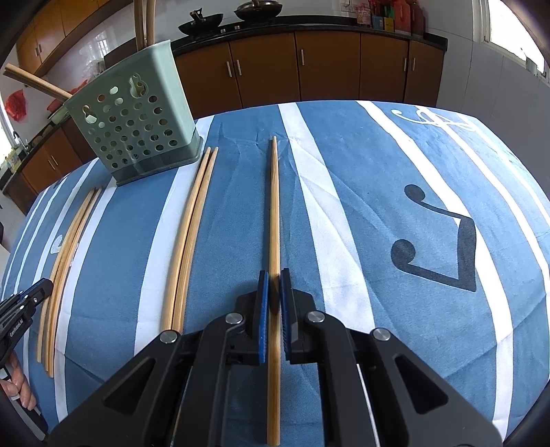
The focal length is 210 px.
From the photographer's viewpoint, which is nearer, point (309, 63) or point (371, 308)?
point (371, 308)

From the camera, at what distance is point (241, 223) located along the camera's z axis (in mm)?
167

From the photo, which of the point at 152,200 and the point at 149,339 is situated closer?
the point at 149,339

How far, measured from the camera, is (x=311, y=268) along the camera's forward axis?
0.450ft

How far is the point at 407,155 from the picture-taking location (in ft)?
0.66

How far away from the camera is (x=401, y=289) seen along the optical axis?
0.12 metres

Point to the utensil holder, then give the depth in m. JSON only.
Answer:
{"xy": [138, 116], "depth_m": 0.168}

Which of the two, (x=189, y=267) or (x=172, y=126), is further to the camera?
(x=172, y=126)

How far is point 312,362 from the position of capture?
0.07 metres

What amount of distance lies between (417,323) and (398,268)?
0.04 m

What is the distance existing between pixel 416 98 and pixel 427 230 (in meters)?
1.73

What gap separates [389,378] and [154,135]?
10.57 inches

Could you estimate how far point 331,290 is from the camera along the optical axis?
12.6cm

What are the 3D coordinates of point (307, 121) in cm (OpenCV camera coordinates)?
(4.4, -13.8, 26.2)

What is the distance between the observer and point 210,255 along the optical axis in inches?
5.98

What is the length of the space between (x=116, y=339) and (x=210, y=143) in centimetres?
24.4

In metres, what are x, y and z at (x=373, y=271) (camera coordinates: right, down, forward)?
(0.066, 0.032, 0.129)

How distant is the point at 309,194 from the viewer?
0.584ft

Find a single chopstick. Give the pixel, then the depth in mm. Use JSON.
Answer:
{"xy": [274, 206], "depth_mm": 170}
